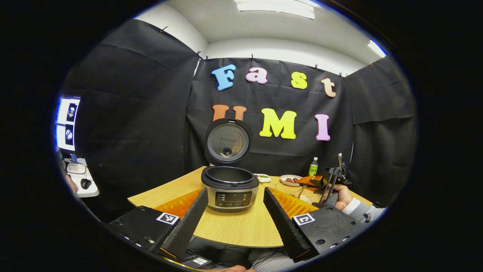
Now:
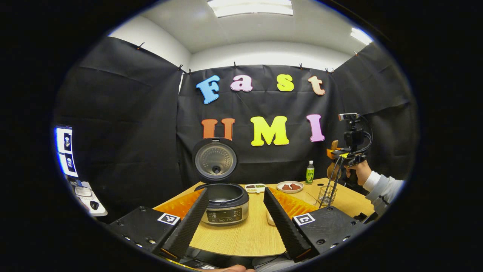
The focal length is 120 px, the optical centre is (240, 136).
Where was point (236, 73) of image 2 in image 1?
[253, 65]
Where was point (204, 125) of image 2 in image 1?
[215, 110]
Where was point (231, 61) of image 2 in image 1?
[249, 53]
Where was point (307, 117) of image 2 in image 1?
[315, 116]
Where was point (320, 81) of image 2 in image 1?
[332, 84]
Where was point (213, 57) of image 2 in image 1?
[231, 48]
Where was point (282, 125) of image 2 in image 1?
[291, 120]
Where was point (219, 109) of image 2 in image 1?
[231, 97]
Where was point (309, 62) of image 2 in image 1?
[325, 64]
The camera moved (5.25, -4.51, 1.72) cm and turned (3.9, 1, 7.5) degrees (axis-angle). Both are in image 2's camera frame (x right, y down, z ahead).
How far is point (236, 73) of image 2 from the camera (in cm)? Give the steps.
In image 1: (253, 65)
Lens distortion: too large to triangulate
Depth ≈ 112.0 cm
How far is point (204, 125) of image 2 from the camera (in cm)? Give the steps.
In image 1: (215, 110)
Lens distortion: small
Corrected for the turn = (215, 110) rotated by (-3.9, -1, -7.5) degrees = (210, 122)
Disparity in x = 210 - 204 = 6 px, too small to triangulate
Depth ≈ 107.0 cm
